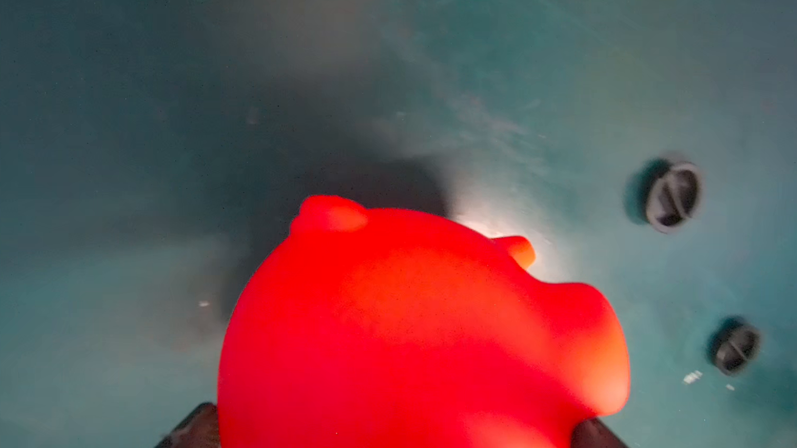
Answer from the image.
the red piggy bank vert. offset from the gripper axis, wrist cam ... up 1.9 centimeters
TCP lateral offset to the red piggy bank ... right 0.7 centimeters
